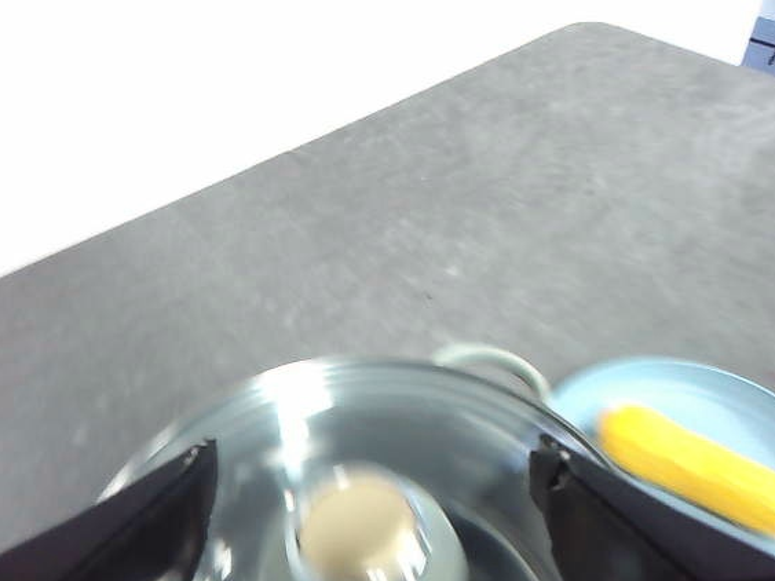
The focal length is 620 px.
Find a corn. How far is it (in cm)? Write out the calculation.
Pixel: (646, 444)
Endpoints: (691, 500), (718, 445)
Size in pixels = sqrt((718 - 691)**2 + (500 - 445)**2) = 61 px
Actual size ~ 3.9 cm
Distance = focal length * actual size / size in pixels = 620 * 3.9 / 61 = 39.6 cm
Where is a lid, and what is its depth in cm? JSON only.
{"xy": [435, 439], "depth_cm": 31.3}
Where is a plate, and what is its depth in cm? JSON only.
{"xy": [719, 405], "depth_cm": 44.7}
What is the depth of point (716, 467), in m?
0.382
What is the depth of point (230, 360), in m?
0.509
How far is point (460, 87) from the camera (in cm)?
81.1
